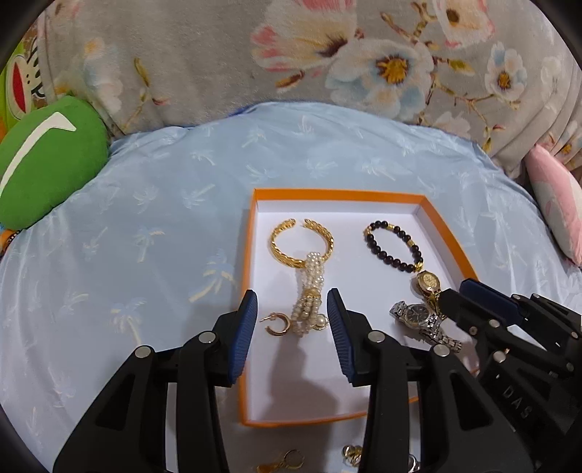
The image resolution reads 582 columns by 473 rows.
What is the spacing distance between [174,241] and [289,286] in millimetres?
127

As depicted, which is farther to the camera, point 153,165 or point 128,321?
point 153,165

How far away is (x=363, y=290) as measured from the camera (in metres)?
0.182

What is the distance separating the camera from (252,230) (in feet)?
0.642

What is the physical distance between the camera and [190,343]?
0.071 m

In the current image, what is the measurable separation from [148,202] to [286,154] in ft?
0.691

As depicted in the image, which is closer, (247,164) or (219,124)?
(247,164)

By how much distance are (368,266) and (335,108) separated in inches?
12.63

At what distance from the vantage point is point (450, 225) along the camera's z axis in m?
0.250

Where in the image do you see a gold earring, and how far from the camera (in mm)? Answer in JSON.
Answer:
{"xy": [277, 325], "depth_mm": 157}

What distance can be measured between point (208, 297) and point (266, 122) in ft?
1.017

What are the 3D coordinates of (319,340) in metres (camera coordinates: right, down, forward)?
(0.021, 0.076, 0.151)

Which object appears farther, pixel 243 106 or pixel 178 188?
pixel 243 106

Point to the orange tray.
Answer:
[251,255]

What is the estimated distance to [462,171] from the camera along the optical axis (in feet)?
1.032

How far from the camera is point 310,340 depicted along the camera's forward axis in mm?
150

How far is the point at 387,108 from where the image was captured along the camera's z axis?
0.377m

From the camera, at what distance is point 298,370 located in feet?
0.439

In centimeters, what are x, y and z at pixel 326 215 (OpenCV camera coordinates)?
(4.0, -2.3, 24.5)
